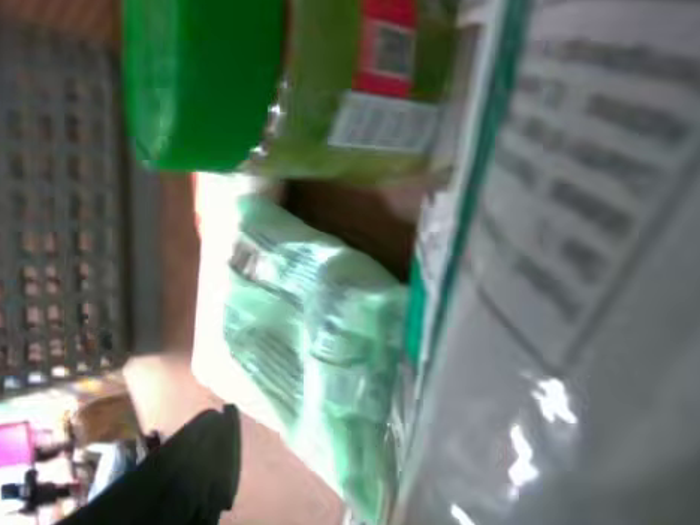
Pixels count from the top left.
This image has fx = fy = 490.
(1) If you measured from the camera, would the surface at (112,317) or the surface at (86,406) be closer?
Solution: The surface at (112,317) is the nearer one.
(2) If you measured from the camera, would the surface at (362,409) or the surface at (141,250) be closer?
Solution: The surface at (362,409) is the nearer one.
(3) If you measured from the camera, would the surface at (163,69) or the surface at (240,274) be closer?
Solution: The surface at (163,69) is the nearer one.
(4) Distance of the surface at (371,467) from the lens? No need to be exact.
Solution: Looks like 14cm.
